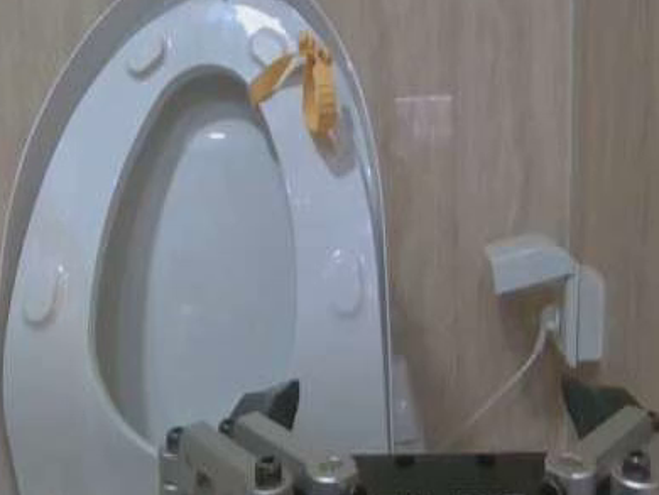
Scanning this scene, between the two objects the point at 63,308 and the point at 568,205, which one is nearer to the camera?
the point at 63,308

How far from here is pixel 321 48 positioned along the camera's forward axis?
55.9 centimetres

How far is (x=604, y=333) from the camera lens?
71.3 cm

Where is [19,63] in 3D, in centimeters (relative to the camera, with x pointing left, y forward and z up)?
(48.1, 92.8, 21.8)

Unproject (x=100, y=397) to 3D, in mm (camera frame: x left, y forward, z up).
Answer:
(219, 570, -109)

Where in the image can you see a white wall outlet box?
(548, 289)

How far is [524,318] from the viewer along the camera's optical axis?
34.31 inches

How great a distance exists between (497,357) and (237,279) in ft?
1.55

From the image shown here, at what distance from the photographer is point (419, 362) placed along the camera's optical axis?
90.0 cm

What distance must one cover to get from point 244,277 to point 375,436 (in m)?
0.20

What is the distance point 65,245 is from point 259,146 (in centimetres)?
20.5

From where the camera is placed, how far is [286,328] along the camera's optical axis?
614 mm

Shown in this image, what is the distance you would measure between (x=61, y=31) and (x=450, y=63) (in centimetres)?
61.2

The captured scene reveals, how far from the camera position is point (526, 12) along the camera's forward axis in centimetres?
82.5

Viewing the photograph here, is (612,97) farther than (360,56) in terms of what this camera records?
No

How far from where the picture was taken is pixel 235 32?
603 millimetres

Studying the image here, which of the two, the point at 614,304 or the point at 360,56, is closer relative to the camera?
the point at 614,304

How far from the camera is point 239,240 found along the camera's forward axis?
2.048 feet
